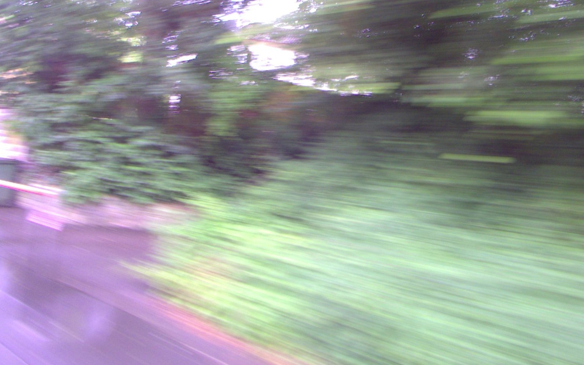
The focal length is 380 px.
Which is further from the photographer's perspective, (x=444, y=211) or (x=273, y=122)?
(x=273, y=122)

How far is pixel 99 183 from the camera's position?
7571 mm

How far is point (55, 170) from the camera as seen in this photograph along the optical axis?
8995 mm

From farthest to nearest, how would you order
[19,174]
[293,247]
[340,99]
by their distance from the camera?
[19,174] > [340,99] > [293,247]

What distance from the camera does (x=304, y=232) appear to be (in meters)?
5.07

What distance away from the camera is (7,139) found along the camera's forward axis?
9.72 metres

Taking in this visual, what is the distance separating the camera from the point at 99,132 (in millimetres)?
7669

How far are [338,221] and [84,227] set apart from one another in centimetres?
582

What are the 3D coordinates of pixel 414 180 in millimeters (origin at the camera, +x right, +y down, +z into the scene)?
(1454, -20, 4434)

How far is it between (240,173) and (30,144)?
194 inches

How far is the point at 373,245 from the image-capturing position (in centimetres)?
330

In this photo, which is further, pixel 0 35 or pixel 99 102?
pixel 0 35

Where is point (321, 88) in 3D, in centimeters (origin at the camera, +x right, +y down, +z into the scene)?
(31, -93, 393)

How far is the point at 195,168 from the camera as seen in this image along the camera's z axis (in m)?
8.08

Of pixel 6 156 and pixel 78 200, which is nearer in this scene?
pixel 78 200

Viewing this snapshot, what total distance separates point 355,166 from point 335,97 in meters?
1.74

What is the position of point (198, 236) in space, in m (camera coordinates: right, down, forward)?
(-1.22, 0.68, 5.10)

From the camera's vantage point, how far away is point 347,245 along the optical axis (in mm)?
3568

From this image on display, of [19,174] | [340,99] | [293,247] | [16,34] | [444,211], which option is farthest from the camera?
[19,174]

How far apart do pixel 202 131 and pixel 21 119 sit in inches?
138

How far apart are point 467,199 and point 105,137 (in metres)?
6.82

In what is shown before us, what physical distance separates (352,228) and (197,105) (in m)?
5.04

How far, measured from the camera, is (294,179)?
5545mm
